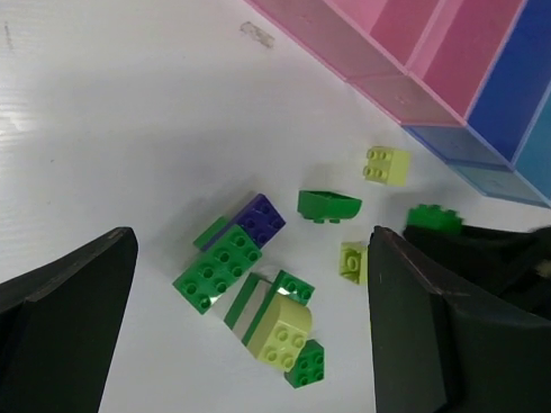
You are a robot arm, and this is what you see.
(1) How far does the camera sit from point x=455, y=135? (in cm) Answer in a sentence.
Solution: The range from the camera to point x=455, y=135 is 38.3cm.
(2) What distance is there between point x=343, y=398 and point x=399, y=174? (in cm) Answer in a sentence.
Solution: The vector from point x=343, y=398 to point x=399, y=174 has a length of 23.1cm.
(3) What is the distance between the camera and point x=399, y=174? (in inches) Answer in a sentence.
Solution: Point x=399, y=174 is at a depth of 15.4in.
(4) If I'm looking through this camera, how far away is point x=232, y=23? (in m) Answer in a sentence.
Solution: The distance between the lens and point x=232, y=23 is 0.329m.
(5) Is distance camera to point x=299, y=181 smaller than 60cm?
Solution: Yes
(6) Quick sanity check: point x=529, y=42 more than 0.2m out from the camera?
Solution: Yes
